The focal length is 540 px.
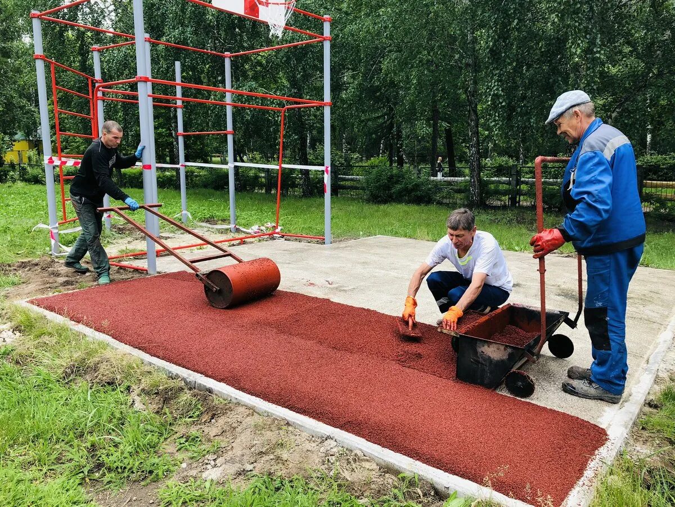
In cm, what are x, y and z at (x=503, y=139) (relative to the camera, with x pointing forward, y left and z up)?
(1200, -366, 251)

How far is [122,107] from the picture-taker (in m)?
16.8

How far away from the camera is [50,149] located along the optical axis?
6816 mm

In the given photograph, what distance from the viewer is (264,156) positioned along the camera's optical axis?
2234 cm

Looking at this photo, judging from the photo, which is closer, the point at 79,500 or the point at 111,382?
the point at 79,500

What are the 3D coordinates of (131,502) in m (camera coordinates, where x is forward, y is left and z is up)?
(2.48, 0.94, -1.13)

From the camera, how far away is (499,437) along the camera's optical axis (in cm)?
277

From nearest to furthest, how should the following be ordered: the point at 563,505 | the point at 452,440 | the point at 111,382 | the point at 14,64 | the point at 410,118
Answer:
1. the point at 563,505
2. the point at 452,440
3. the point at 111,382
4. the point at 410,118
5. the point at 14,64

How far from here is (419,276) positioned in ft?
13.2

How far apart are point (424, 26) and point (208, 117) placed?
6.57 meters

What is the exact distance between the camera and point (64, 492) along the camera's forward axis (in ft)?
8.16

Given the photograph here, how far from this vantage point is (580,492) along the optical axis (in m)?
2.38

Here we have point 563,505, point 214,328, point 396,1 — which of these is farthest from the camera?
point 396,1

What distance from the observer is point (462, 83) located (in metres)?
14.0

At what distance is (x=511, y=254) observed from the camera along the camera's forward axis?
8320 millimetres

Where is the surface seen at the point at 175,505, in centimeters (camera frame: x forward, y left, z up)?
(241, 72, -111)

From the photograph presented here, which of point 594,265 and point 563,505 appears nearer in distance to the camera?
point 563,505

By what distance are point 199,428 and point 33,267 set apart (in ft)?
16.2

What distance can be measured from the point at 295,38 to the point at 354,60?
2415mm

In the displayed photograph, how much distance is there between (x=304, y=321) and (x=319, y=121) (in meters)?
14.2

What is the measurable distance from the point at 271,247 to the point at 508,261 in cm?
366

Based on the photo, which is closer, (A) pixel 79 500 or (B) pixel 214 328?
(A) pixel 79 500

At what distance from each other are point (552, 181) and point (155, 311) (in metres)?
13.7
